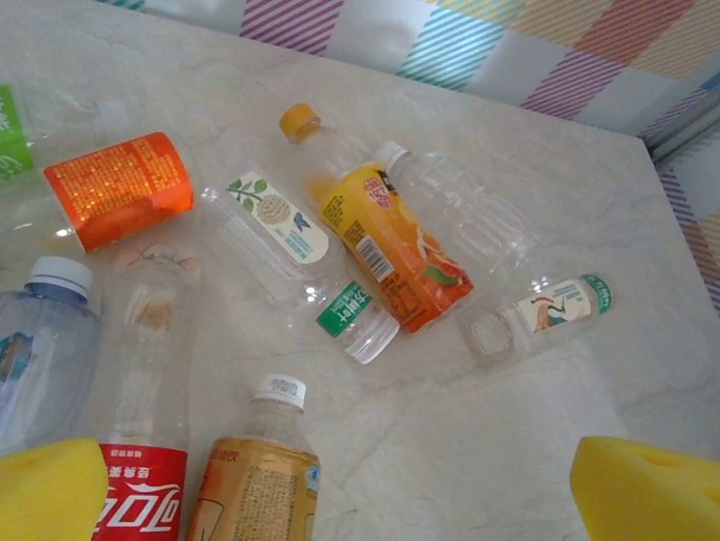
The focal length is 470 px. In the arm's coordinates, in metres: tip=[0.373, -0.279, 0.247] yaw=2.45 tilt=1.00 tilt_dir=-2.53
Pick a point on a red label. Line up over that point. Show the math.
Red label: pixel (141, 470)
Going straight down, the gripper lands at: (206, 506)
Gap right in the picture ≈ -0.034 m
Gap up in the picture ≈ 0.015 m
Picture right, in the arm's axes = (cos(yaw), sin(yaw)) = (cos(2.45), sin(2.45)) = (-0.770, 0.638)
Picture up, in the arm's axes = (-sin(yaw), cos(yaw)) = (-0.638, -0.770)
Move = gap right × picture right + gap up × picture up = -0.034 × (-0.770, 0.638) + 0.015 × (-0.638, -0.770) = (0.017, -0.033) m
New position = tip + move = (0.373, -0.279) + (0.017, -0.033) = (0.390, -0.312) m
Distance to move = √(0.017² + (-0.033)²) = 0.037 m
Already lined up (within 0.02 m)? 0.037 ≥ 0.02, so no
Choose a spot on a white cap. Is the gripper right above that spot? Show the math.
White cap: pixel (280, 390)
Going straight down, the gripper lands at: (206, 506)
Gap right in the picture ≈ 0.036 m
Gap up in the picture ≈ 0.063 m
Picture right, in the arm's axes = (cos(yaw), sin(yaw)) = (cos(2.45), sin(2.45)) = (-0.770, 0.638)
Picture up, in the arm's axes = (-sin(yaw), cos(yaw)) = (-0.638, -0.770)
Move = gap right × picture right + gap up × picture up = 0.036 × (-0.770, 0.638) + 0.063 × (-0.638, -0.770) = (-0.068, -0.026) m
New position = tip + move = (0.373, -0.279) + (-0.068, -0.026) = (0.305, -0.305) m
Distance to move = √((-0.068)² + (-0.026)²) = 0.073 m
Lined up (within 0.02 m)? 0.073 ≥ 0.02, so no
